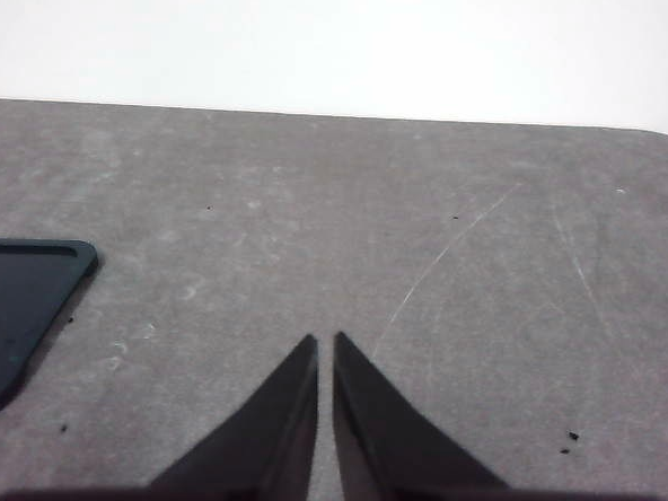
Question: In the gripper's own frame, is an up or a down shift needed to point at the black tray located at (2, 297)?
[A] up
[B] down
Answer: B

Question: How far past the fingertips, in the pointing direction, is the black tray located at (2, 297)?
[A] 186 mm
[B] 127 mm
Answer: A

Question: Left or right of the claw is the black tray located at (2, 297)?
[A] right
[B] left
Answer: B

